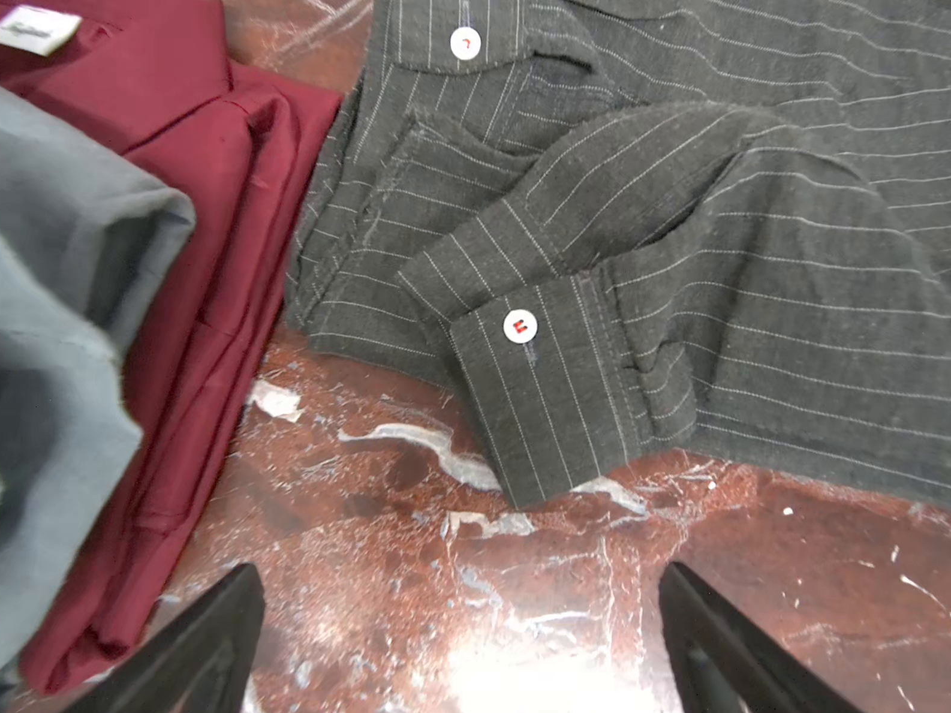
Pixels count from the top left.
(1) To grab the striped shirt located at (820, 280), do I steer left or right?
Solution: right
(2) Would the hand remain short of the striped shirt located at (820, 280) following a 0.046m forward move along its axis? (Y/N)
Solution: Y
